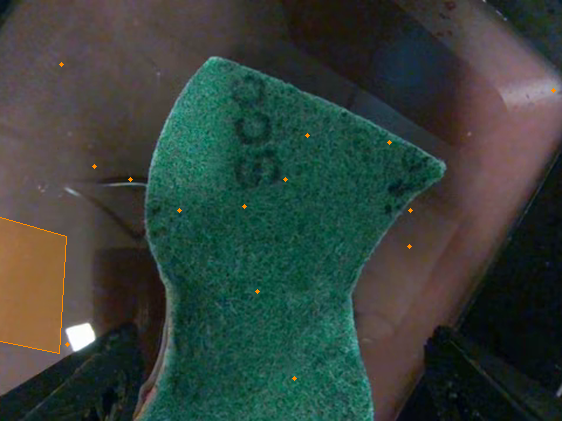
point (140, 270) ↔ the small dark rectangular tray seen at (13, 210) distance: 0.039 m.
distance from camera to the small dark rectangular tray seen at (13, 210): 0.108 m.
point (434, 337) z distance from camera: 0.092 m.
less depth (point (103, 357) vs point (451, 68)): Point (103, 357).
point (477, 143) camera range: 0.138 m.
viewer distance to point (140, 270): 0.117 m.
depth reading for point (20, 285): 0.110 m.
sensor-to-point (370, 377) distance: 0.136 m.
